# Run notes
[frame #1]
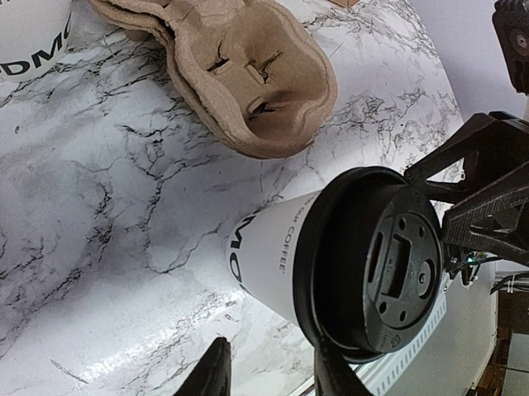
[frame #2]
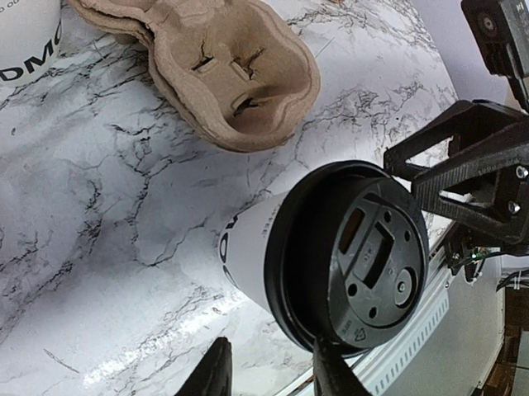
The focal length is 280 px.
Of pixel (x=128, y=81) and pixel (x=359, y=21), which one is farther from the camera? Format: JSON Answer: {"result": "pixel (x=359, y=21)"}
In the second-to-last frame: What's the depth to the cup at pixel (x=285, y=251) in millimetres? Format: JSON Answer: {"result_mm": 114}
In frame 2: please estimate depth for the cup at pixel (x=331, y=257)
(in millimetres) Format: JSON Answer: {"result_mm": 96}
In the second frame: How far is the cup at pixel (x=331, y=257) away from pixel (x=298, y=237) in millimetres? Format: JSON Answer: {"result_mm": 18}
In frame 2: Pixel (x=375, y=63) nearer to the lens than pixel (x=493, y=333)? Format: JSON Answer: {"result": true}
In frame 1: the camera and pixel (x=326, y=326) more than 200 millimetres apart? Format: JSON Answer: {"result": false}
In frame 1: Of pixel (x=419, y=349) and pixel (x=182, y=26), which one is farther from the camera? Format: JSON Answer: {"result": "pixel (x=419, y=349)"}
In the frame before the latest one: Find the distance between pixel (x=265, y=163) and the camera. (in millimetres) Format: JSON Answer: {"result_mm": 214}
